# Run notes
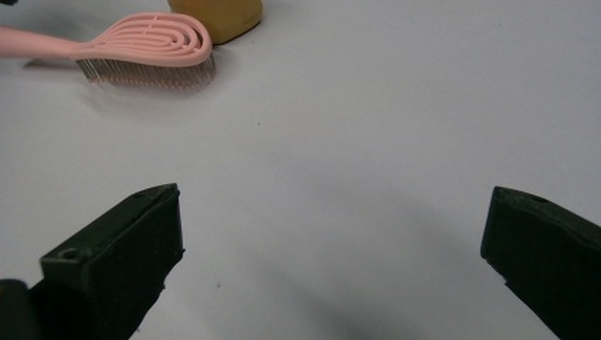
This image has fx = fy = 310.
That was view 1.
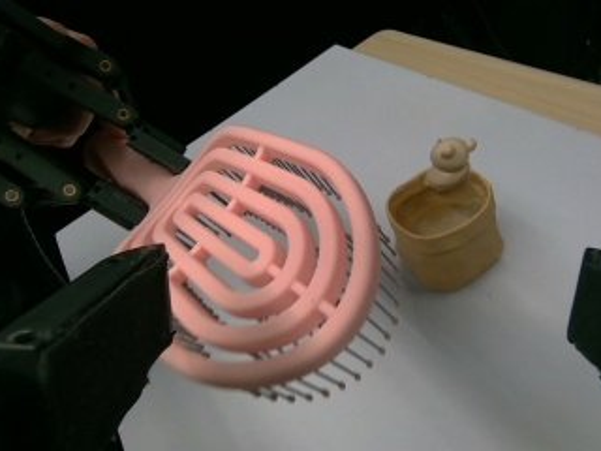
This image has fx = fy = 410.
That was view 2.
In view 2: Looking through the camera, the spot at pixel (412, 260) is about 309 mm away.
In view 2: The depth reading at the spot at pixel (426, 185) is 314 mm.
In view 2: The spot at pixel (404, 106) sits 487 mm from the camera.
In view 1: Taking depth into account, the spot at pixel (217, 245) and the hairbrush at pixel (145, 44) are 181 mm apart.
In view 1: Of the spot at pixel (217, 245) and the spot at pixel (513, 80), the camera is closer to the spot at pixel (217, 245).
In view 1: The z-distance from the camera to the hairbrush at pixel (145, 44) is 245 mm.
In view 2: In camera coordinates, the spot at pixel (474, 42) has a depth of 1396 mm.
